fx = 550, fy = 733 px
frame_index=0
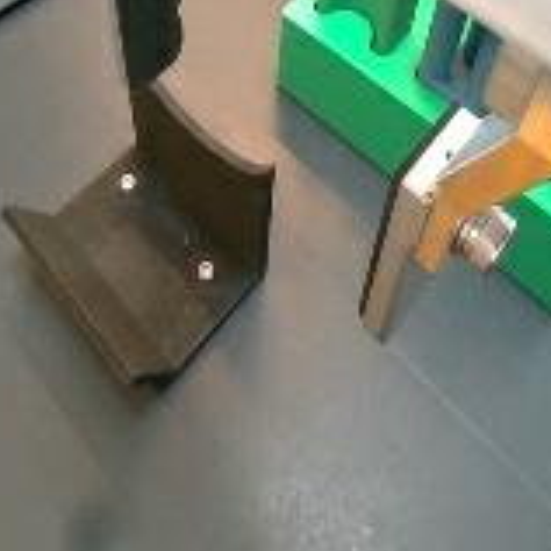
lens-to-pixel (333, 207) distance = 37 cm.
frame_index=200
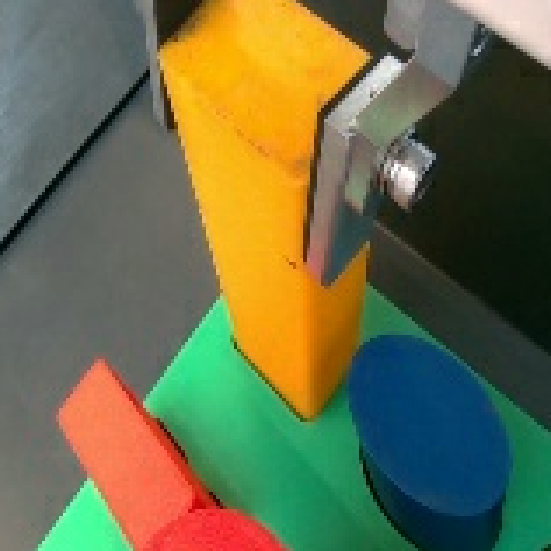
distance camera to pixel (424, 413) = 17 cm.
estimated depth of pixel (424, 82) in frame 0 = 35 cm.
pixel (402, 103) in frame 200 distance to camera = 10 cm.
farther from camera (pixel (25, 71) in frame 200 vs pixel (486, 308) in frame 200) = Pixel (25, 71) in frame 200.
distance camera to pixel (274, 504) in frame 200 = 22 cm.
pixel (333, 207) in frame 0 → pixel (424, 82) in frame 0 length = 8 cm.
